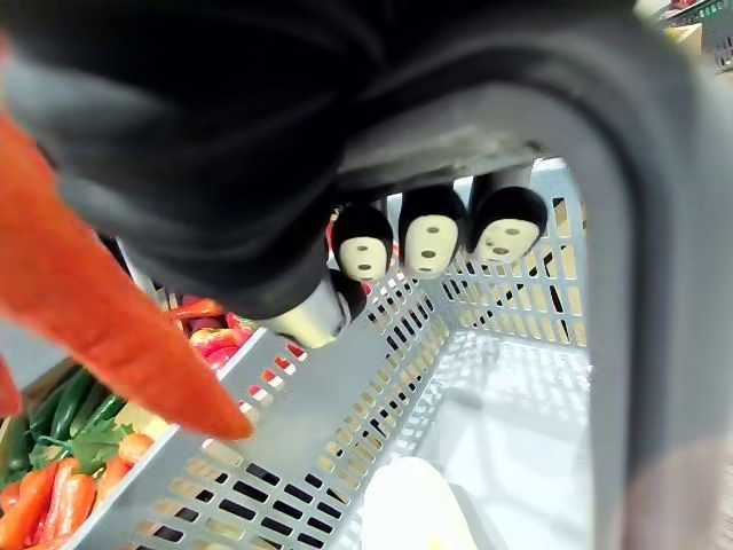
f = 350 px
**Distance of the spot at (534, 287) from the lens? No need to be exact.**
28 centimetres

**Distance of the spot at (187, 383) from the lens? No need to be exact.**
11 centimetres

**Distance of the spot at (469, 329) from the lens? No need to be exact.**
35 centimetres

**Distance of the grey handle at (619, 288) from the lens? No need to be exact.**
5 centimetres

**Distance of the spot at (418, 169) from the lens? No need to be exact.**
7 centimetres

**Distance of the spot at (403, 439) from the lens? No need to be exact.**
31 centimetres

